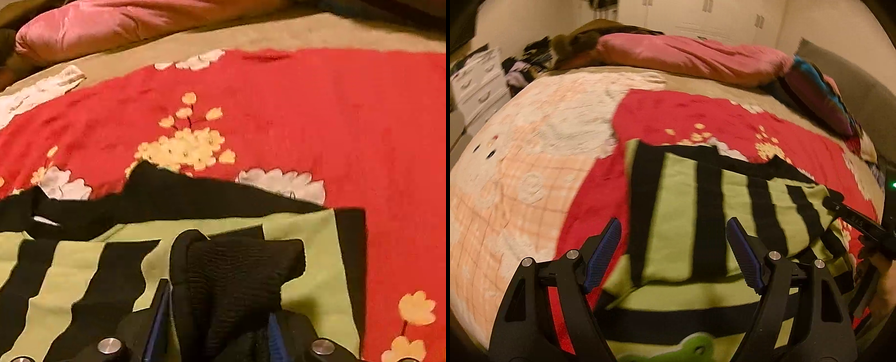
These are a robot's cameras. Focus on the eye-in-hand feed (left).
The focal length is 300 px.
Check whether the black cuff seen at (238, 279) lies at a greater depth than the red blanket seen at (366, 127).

Nope

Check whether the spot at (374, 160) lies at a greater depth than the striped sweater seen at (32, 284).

Yep

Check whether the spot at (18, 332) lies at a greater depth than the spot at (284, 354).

Yep

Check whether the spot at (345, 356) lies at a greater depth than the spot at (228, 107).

Nope

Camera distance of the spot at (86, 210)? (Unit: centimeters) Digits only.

23.3

